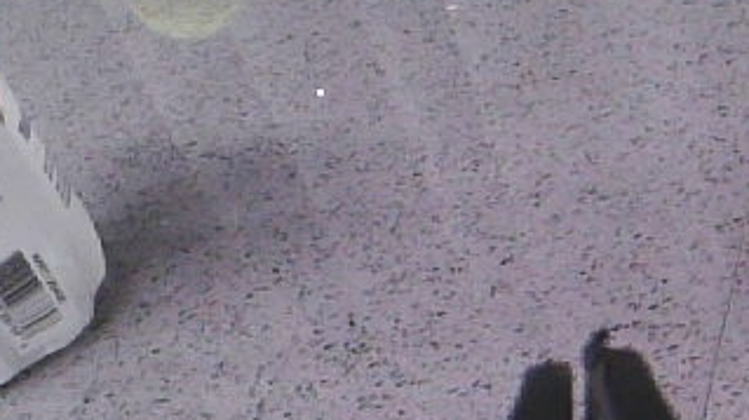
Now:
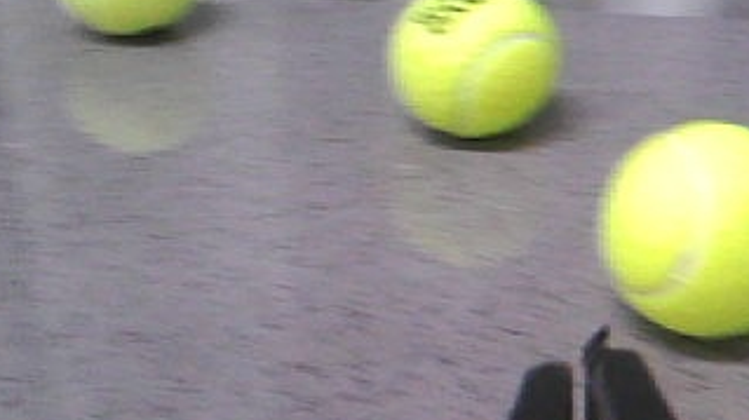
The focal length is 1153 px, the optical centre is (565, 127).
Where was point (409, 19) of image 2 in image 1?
out of view
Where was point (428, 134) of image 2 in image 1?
out of view
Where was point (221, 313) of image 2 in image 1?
[663, 168]
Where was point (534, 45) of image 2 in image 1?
out of view
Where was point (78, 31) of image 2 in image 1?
out of view
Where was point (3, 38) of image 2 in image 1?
out of view
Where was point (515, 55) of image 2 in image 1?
out of view
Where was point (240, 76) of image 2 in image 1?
out of view
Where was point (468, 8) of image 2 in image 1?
out of view
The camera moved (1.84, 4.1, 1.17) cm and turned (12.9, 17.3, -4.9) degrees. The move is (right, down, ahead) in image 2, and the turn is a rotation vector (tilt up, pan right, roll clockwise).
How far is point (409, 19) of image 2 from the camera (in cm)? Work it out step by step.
Match in image 1: out of view, so can't triangulate
Depth by eye ≈ 46.8 cm
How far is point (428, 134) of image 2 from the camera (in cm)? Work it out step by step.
Match in image 1: out of view, so can't triangulate
Depth by eye ≈ 48.7 cm
